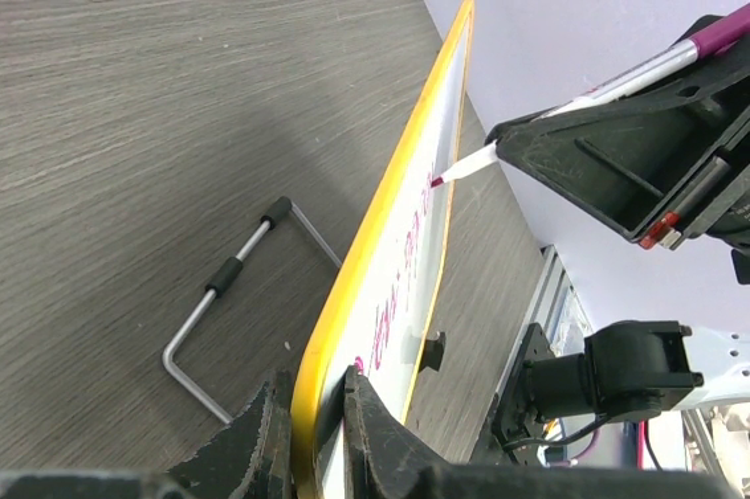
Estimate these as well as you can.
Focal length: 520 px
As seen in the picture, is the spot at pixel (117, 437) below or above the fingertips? below
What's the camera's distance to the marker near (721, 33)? 22.3 cm
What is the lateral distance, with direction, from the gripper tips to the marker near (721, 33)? right by 17.5 cm
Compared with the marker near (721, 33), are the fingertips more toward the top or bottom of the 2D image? bottom
